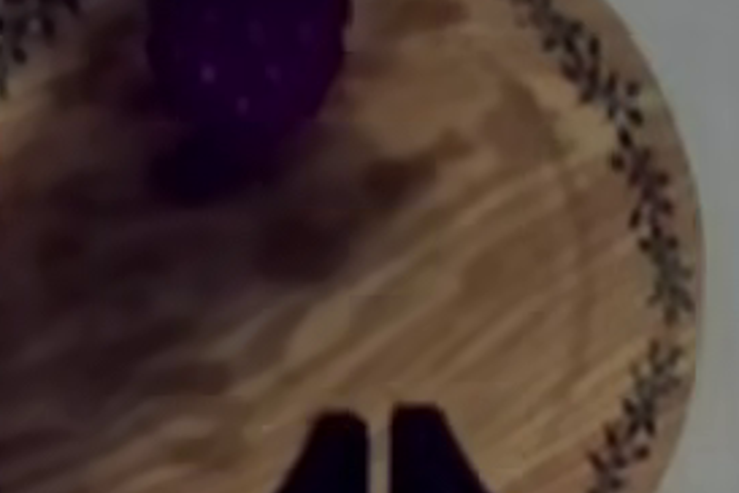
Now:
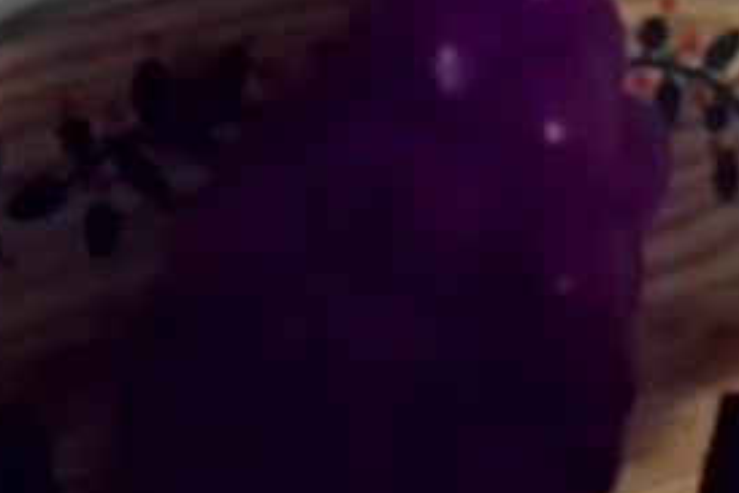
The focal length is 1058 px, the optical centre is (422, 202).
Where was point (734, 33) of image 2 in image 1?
out of view
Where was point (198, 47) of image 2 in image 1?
out of view
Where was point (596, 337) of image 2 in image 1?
out of view
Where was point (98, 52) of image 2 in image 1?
out of view
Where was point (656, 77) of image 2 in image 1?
out of view
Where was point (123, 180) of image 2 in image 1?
out of view
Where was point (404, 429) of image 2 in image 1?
out of view
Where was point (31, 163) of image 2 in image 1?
out of view
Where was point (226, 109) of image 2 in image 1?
out of view
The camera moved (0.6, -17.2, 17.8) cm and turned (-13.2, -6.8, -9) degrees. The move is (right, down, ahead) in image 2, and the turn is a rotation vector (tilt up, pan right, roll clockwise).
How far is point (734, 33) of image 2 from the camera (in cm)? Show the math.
Match in image 1: out of view, so can't triangulate
Depth ≈ 15.0 cm
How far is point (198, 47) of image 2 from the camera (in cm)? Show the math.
Match in image 1: out of view, so can't triangulate
Depth ≈ 13.6 cm
